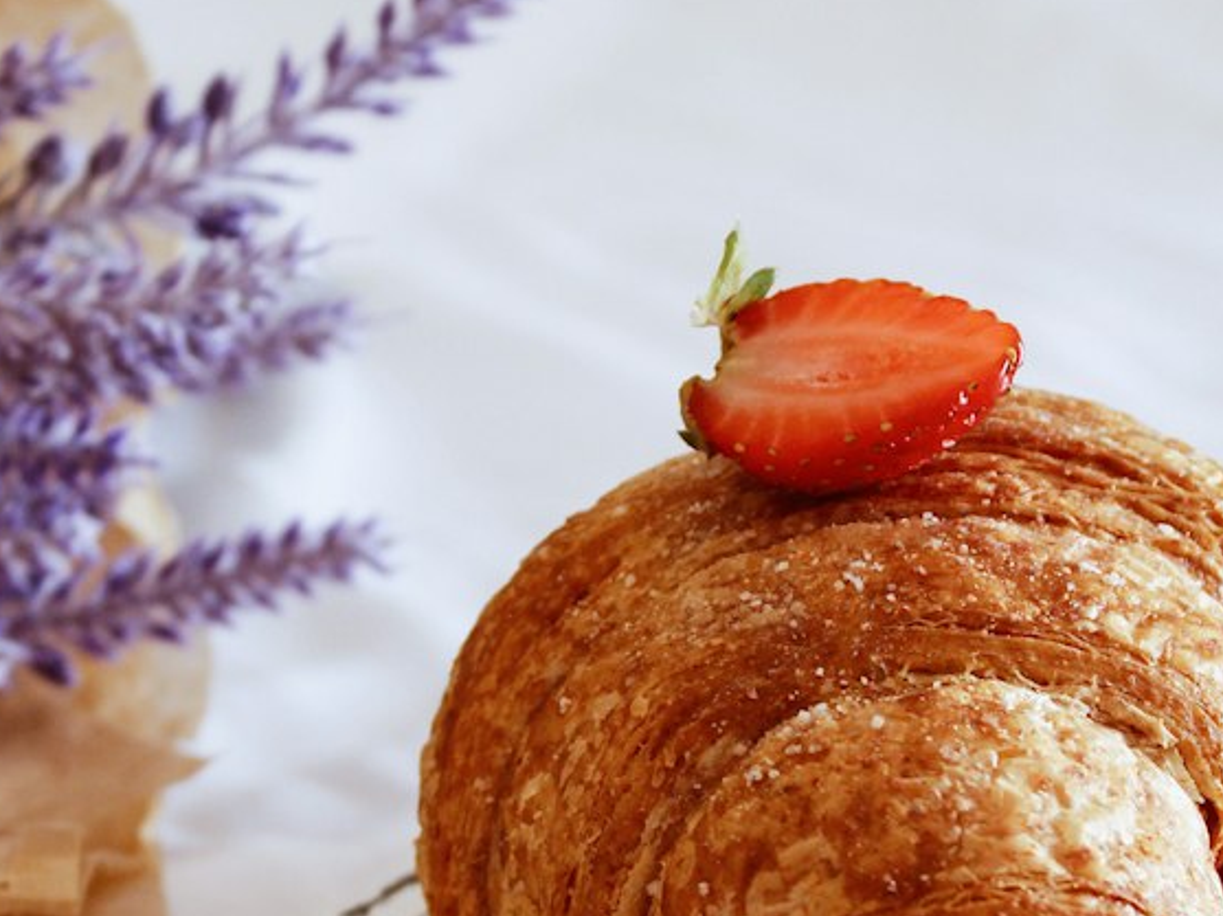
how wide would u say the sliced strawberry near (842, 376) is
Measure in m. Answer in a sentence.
The span of the sliced strawberry near (842, 376) from edge to edge is 0.023 m.
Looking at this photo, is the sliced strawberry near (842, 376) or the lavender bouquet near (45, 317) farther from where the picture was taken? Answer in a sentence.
Between the lavender bouquet near (45, 317) and the sliced strawberry near (842, 376), the one that lies farther from the camera is the lavender bouquet.
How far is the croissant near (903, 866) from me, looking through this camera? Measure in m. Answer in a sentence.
Relative to the camera, the croissant near (903, 866) sits at a depth of 0.527 m.
